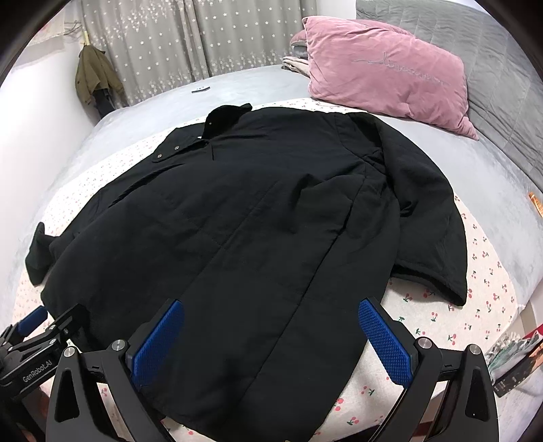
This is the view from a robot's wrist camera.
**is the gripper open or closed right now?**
it's open, with the blue-padded fingers spread apart.

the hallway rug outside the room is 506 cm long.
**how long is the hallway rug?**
506 cm

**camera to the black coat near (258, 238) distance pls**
22.1 centimeters

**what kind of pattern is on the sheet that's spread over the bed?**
it's a pale sheet with a scatter of small reddish specks or flowers.

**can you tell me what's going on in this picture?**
a robot gripper with blue pads is reaching over a bed where a big dark garment is spread out, with a pink pillow near the headboard and curtains in the background.

